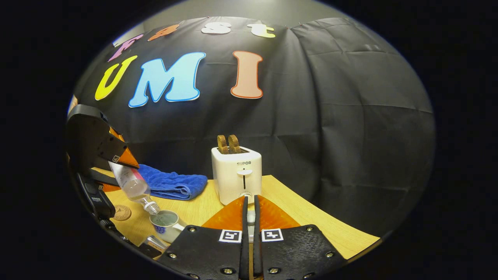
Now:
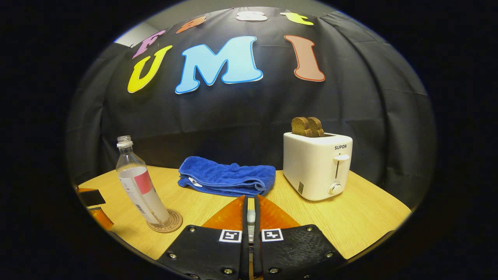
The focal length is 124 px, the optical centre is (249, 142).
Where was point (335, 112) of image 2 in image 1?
[268, 127]
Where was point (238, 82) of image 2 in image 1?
[178, 101]
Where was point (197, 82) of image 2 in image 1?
[146, 98]
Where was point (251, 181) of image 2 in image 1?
[180, 187]
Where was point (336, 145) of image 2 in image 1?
[240, 161]
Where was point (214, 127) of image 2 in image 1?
[157, 140]
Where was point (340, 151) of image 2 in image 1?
[244, 167]
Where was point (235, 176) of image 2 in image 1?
[171, 183]
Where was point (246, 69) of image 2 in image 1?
[186, 88]
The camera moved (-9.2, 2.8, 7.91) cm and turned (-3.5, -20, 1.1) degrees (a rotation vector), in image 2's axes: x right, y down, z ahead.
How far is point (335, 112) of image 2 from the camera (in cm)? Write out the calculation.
Same point in image 1: (268, 127)
Lens distortion: too large to triangulate
Depth ≈ 42.3 cm
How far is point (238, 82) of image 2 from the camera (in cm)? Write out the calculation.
Same point in image 1: (178, 101)
Lens distortion: too large to triangulate
Depth ≈ 39.3 cm
